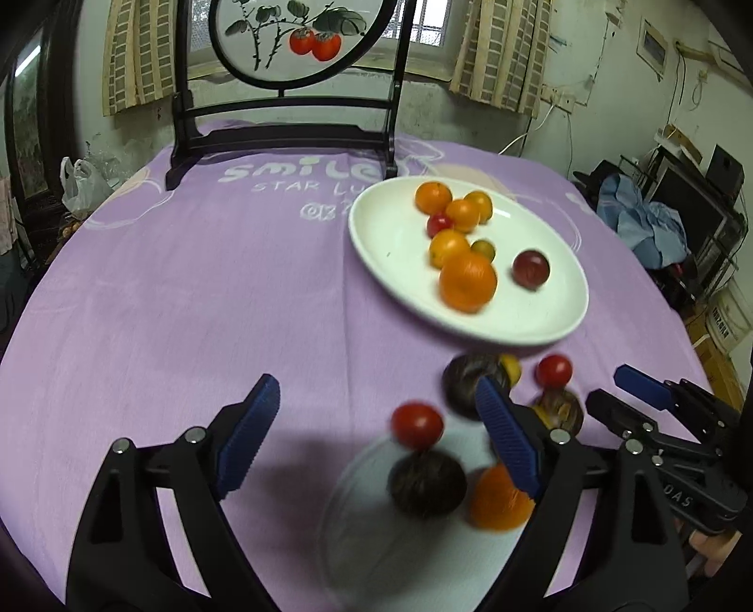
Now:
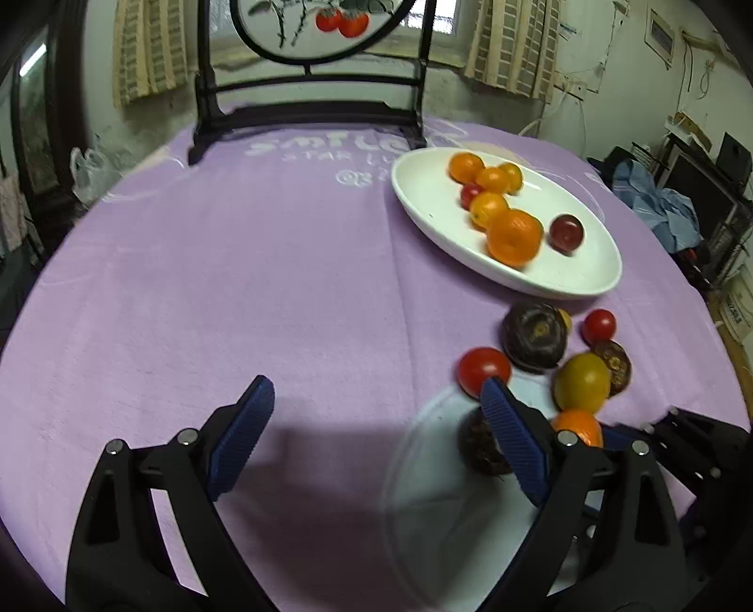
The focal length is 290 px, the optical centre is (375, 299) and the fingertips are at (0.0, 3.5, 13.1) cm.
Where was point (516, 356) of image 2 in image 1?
[454, 407]
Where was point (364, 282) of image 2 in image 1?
[312, 328]
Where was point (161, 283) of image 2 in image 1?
[135, 319]
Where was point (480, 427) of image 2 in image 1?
[407, 475]
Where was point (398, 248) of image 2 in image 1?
[350, 291]
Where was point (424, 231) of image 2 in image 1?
[374, 276]
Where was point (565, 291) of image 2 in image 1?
[519, 337]
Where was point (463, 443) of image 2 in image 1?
[394, 487]
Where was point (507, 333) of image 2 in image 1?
[448, 384]
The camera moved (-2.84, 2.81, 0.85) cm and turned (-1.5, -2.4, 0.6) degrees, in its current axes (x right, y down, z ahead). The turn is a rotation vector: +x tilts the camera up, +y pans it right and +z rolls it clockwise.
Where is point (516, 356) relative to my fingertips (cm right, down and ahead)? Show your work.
In image 1: (454, 407)
Lens distortion: too large to triangulate
Estimated depth ≈ 16.0 cm
Right of the camera ≈ 8.6 cm
Down from the camera ≈ 3.5 cm
Offset = (right, down, depth) - fingertips = (8.6, 3.5, 16.0) - (0.0, 3.5, 13.1) = (8.6, 0.0, 2.9) cm
Would the fingertips close on that exact spot? no
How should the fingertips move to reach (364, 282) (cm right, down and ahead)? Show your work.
In image 1: (312, 328)
Lens distortion: small
With the camera's turn undone = (312, 328) rotated by (1.5, 2.4, -0.6) degrees = (325, 321)
Disparity in x = 325 - 364 = -39 px
Pixels from centre = 325 - 375 = -50 px
Depth = (focal length × move right - pixels from centre × move ahead) / disparity = (290 × (-2.84) - (-50) × 0.85) / (-39) = (-823.6 - (-42.5)) / (-39) = -781.1 / (-39) = 20.0 cm
Right of the camera = (x - centre x) × depth / focal length = (364 - 375) × 20.0 / 290 = -0.8 cm
Down from the camera = (y - centre y) × depth / focal length = (282 - 299) × 20.0 / 290 = -1.2 cm
Offset = (right, down, depth) - fingertips = (-0.8, -1.2, 20.0) - (0.0, 3.5, 13.1) = (-0.8, -4.7, 6.9) cm
Would the fingertips close on that exact spot? no
